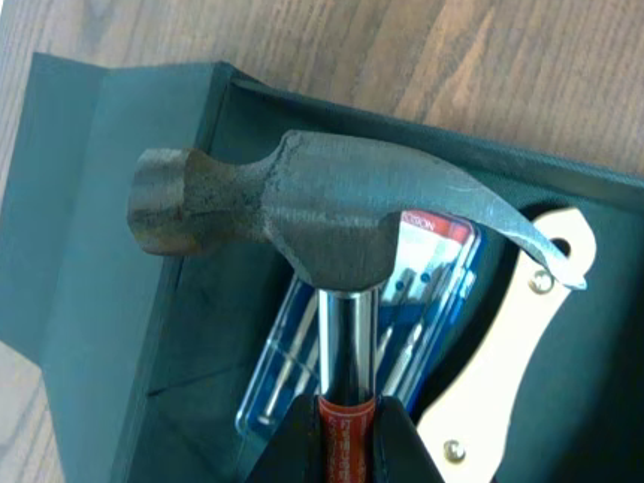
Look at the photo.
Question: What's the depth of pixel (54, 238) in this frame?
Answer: about 0.327 metres

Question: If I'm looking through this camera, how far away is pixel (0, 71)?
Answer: about 0.360 metres

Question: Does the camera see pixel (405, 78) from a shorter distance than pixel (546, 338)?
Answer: no

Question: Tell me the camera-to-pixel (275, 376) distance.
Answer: about 0.226 metres

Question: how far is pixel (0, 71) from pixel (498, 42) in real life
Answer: about 0.344 metres

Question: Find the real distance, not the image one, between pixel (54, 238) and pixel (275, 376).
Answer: about 0.195 metres

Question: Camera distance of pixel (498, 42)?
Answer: about 0.203 metres

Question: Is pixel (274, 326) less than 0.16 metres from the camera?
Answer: no

